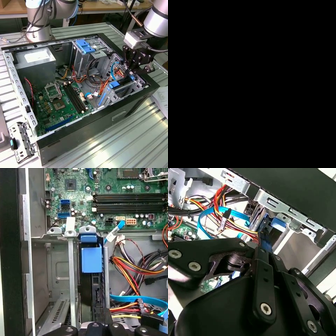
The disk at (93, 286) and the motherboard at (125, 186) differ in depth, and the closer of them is the disk.
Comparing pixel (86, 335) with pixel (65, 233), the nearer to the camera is pixel (86, 335).
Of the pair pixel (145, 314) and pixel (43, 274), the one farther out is pixel (43, 274).
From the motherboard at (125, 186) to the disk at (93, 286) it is 22.0 cm.
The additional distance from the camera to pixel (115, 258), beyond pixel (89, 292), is 10.4 cm.
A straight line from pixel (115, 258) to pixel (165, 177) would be 18.3 cm long.
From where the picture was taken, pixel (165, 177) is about 29.0 cm away.
